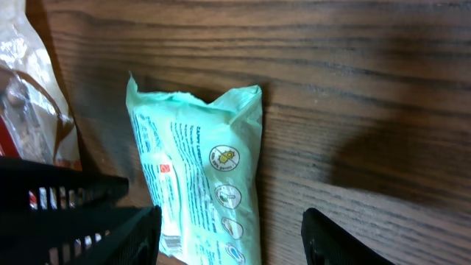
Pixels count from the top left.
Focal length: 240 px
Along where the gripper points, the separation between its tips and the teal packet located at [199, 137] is 0.028 meters.
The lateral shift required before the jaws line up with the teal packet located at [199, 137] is 0.016 meters left.
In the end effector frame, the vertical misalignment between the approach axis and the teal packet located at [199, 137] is 0.023 meters up.
